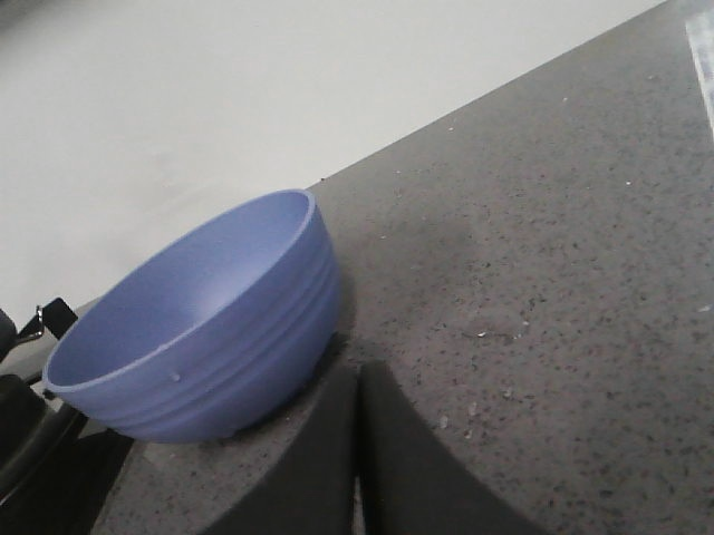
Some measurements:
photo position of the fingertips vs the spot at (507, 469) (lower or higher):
higher
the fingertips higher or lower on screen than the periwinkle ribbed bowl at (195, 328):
lower
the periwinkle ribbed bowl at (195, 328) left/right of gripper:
left
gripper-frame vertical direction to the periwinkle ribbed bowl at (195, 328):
down
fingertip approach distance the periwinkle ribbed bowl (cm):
7.8
